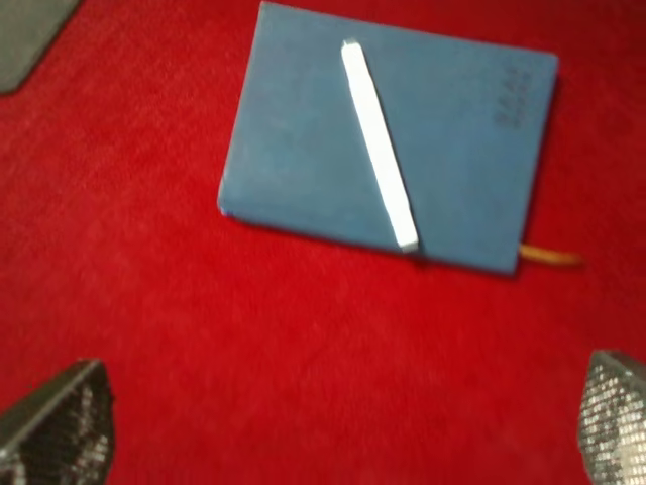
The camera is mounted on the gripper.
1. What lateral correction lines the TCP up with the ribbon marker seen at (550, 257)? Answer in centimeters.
15.6cm right, more or less.
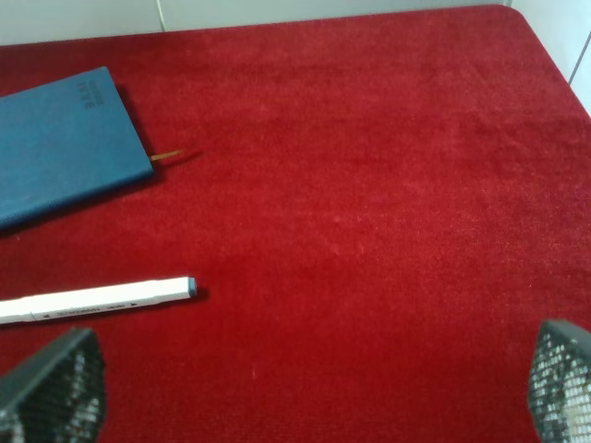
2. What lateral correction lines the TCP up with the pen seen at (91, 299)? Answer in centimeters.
14.9cm left, more or less.
